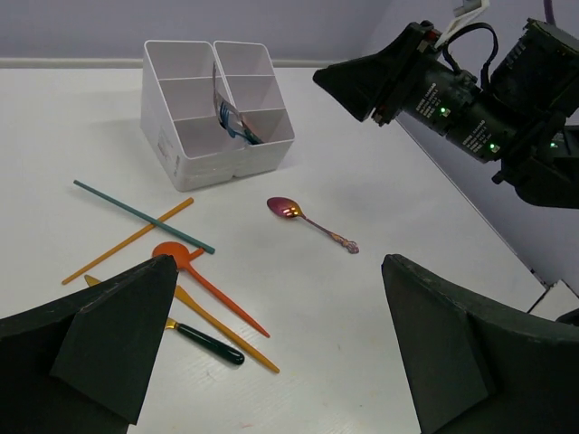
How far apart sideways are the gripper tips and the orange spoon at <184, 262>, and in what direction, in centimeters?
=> 12.4 to the left
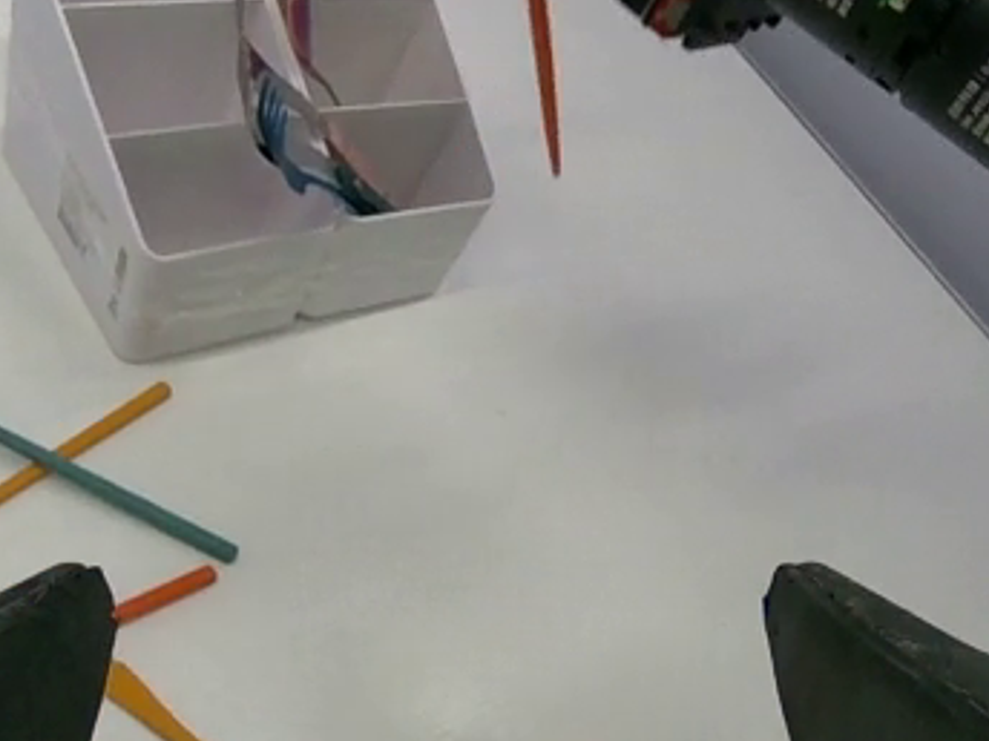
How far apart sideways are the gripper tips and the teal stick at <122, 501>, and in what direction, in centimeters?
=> 13.6 to the left
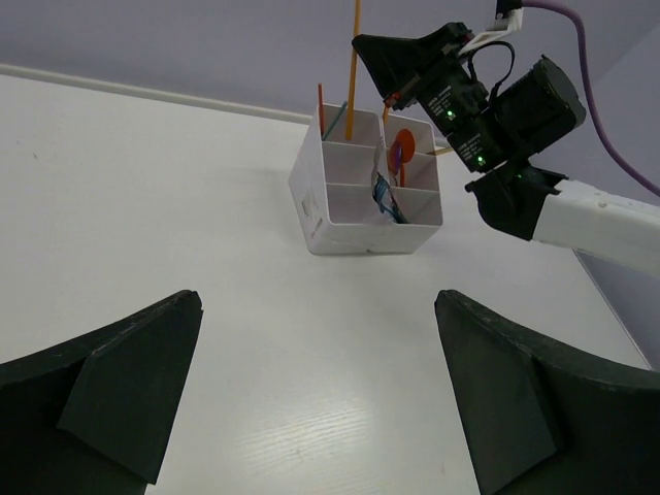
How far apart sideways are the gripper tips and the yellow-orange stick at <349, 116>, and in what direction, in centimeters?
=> 2.8 to the right
